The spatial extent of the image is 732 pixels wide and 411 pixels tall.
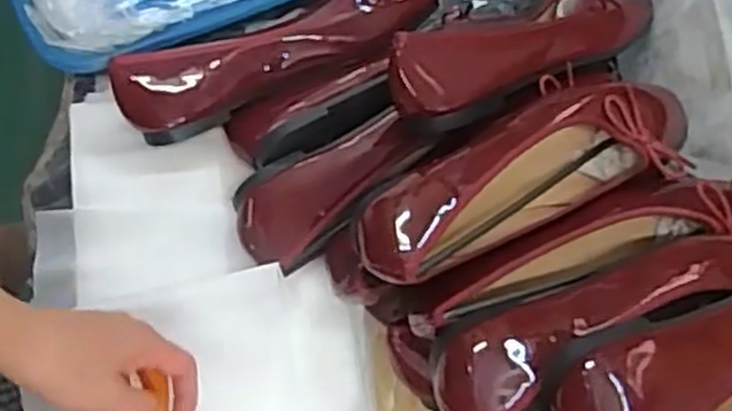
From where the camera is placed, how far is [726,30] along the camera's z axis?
62.2cm

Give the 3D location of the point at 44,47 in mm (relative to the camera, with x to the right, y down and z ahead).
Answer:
(-238, -117, 599)

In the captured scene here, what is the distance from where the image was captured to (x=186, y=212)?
0.626 metres

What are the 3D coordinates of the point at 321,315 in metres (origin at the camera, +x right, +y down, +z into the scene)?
(-0.034, 0.080, 0.612)

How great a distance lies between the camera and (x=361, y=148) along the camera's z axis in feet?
1.989

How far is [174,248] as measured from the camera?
2.020 ft

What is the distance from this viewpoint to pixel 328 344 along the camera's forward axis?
610mm

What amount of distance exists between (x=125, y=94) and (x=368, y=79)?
0.592 feet

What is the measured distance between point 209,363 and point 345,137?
0.189 metres

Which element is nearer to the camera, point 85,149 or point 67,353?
point 67,353

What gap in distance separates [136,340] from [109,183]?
163mm

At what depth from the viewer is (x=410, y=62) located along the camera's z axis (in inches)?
21.91

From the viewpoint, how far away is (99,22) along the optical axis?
58.9 cm

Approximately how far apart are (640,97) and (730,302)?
0.169 meters

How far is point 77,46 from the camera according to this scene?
0.592 meters

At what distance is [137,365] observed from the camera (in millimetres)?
500

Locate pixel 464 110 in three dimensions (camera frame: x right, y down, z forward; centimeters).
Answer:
(6.4, -6.4, 56.3)

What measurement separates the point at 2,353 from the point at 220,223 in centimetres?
21.5

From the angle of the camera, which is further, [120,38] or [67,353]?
[120,38]

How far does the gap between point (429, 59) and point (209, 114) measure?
0.172 m
